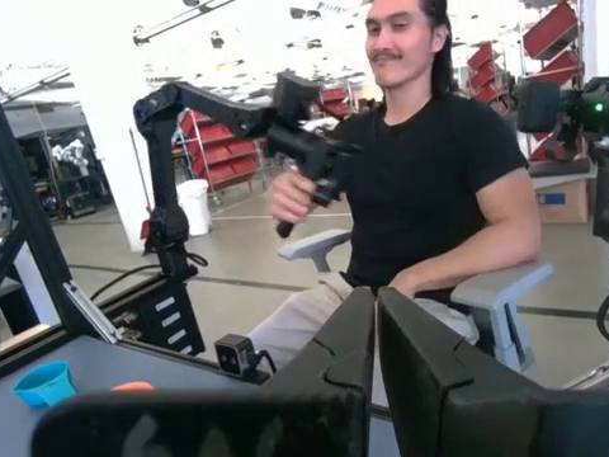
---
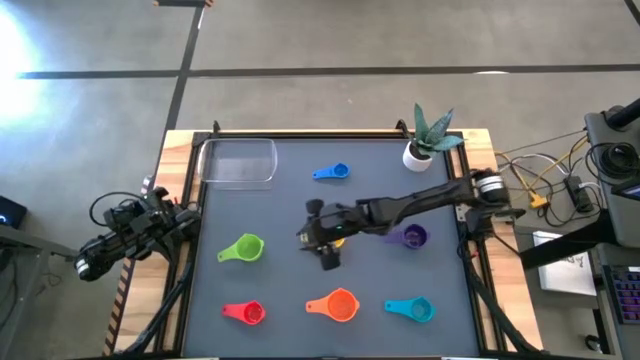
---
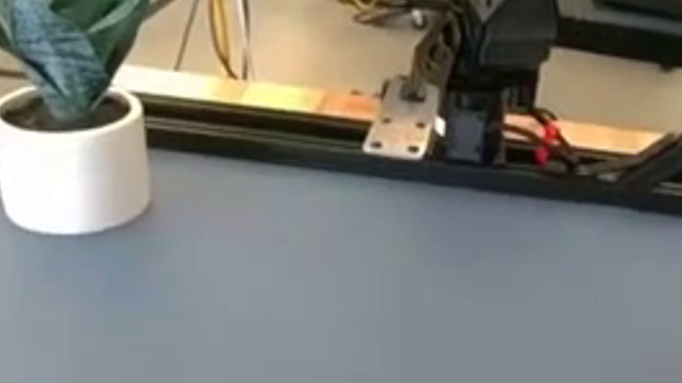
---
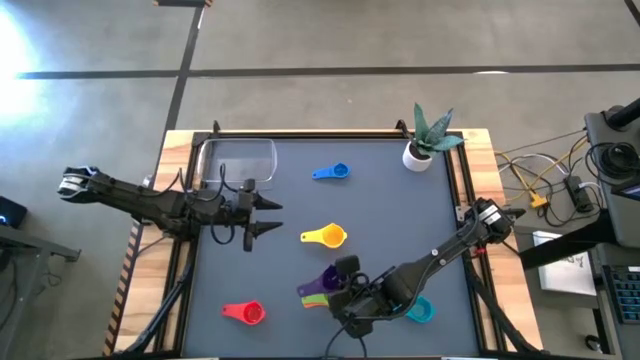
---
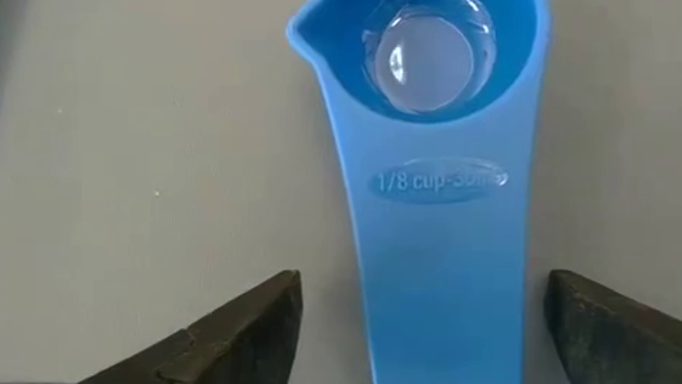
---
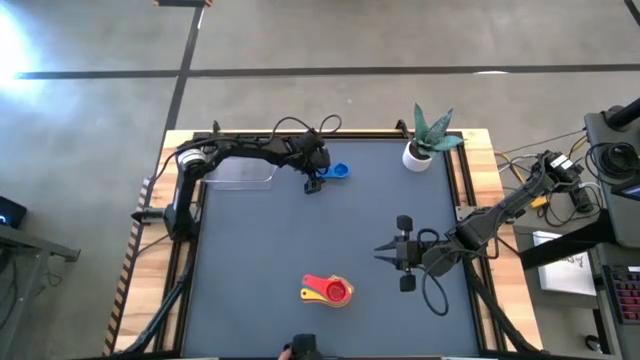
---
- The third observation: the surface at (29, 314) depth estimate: 51 cm
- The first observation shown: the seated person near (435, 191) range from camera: 75 cm
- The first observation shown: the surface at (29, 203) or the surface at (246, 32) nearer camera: the surface at (29, 203)
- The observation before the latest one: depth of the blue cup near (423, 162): 8 cm
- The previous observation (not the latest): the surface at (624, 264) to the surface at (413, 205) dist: 5 cm
